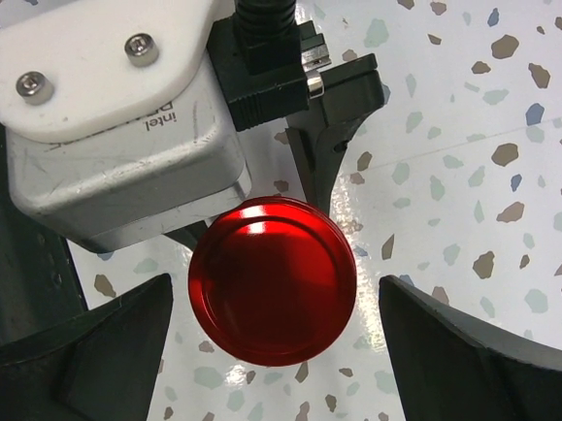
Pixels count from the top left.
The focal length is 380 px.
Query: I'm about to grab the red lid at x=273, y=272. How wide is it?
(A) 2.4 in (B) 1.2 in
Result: A
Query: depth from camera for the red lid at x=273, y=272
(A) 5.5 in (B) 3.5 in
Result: A
